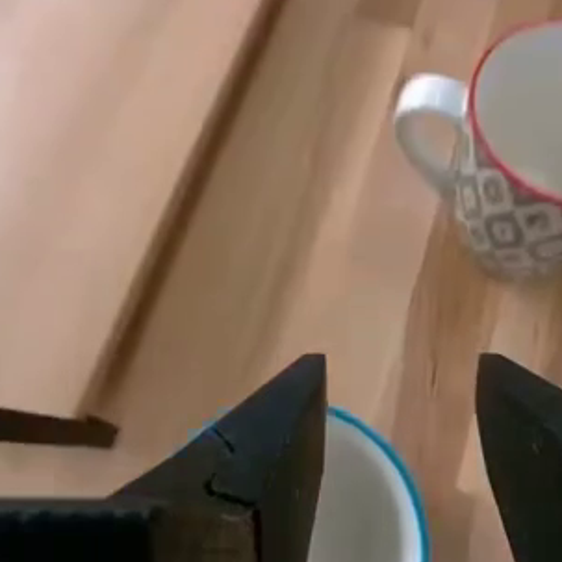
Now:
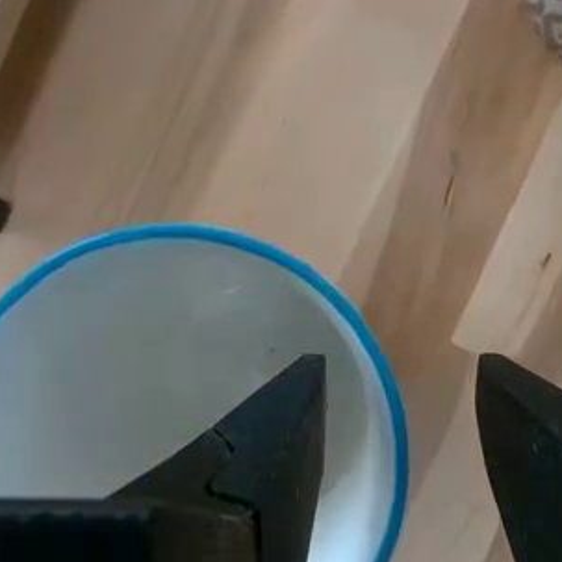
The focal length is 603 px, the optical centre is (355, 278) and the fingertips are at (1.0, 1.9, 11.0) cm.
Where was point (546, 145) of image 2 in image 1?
[496, 337]
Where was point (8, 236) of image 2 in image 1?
[117, 452]
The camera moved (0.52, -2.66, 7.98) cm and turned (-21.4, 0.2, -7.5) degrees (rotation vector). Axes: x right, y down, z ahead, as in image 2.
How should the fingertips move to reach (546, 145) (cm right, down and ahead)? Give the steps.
Same point in image 1: (496, 337)
Lens distortion: small
With the camera's turn undone = (496, 337) rotated by (21.4, -0.2, 7.5) degrees = (504, 127)
Shift in x = 504 - 546 = -42 px
Pixels from centre = 504 - 355 = 149 px
Depth = (focal length * move right - pixels from centre * move ahead) / shift = (603 * 0.52 - 149 * 7.98) / (-42) = (313.56 - 1189.02) / (-42) = -875.46 / (-42) = 20.8 cm
Right of the camera = (x - centre x) * depth / focal length = (546 - 355) * 20.8 / 603 = 6.6 cm
Down from the camera = (y - centre y) * depth / focal length = (145 - 278) * 20.8 / 603 = -4.6 cm
From the fingertips = (right, down, depth) - fingertips = (6.6, -4.6, 20.8) - (1.0, 1.9, 11.0) = (5.6, -6.5, 9.8) cm
Between the fingers? no
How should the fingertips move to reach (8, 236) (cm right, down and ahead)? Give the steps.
Same point in image 1: (117, 452)
Lens distortion: small
With the camera's turn undone = (117, 452) rotated by (21.4, -0.2, 7.5) degrees = (115, 191)
Shift in x = 115 - 8 = 107 px
Pixels from centre = 115 - 355 = -240 px
Depth = (focal length * move right - pixels from centre * move ahead) / shift = (603 * 0.52 - (-240) * 7.98) / 107 = (313.56 - (-1915.2)) / 107 = 2228.76 / 107 = 20.8 cm
Right of the camera = (x - centre x) * depth / focal length = (8 - 355) * 20.8 / 603 = -12.0 cm
Down from the camera = (y - centre y) * depth / focal length = (236 - 278) * 20.8 / 603 = -1.4 cm
From the fingertips = (right, down, depth) - fingertips = (-12.0, -1.4, 20.8) - (1.0, 1.9, 11.0) = (-13.0, -3.3, 9.8) cm
Between the fingers? no
